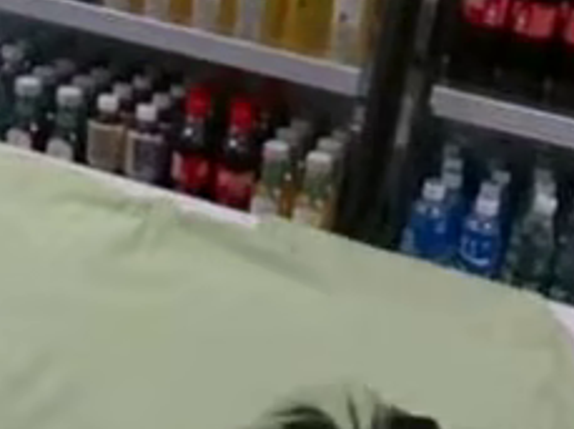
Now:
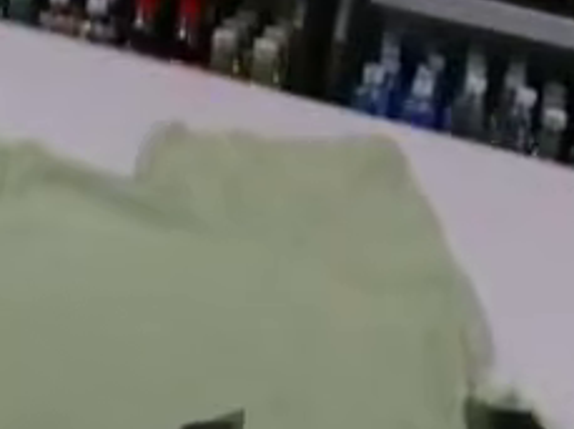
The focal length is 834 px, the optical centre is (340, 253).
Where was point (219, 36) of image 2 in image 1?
[271, 147]
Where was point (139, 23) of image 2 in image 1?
[188, 133]
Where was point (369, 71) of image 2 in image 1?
[430, 187]
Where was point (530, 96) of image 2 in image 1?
out of view
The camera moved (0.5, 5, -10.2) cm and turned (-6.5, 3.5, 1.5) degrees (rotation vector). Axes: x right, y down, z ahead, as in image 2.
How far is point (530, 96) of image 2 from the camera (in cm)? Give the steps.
Match in image 1: out of view, so can't triangulate
Estimated depth: about 131.4 cm
